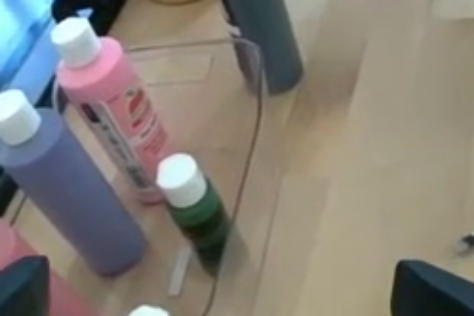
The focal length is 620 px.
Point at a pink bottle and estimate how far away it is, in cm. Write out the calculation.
Pixel: (99, 79)
Edges: (90, 126), (143, 89)
Span in pixels = sqrt((143 - 90)**2 + (126 - 89)**2) = 65 px
Physical span ~ 4.5 cm
Distance from the camera = focal length * physical span / span in pixels = 620 * 4.5 / 65 = 42.9 cm
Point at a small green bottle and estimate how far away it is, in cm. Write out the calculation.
Pixel: (191, 198)
Edges: (178, 224), (219, 197)
Span in pixels = sqrt((219 - 178)**2 + (224 - 197)**2) = 49 px
Physical span ~ 3.1 cm
Distance from the camera = focal length * physical span / span in pixels = 620 * 3.1 / 49 = 39.2 cm
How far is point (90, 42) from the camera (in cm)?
39.9
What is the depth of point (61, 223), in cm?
42.4
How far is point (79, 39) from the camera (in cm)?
39.4
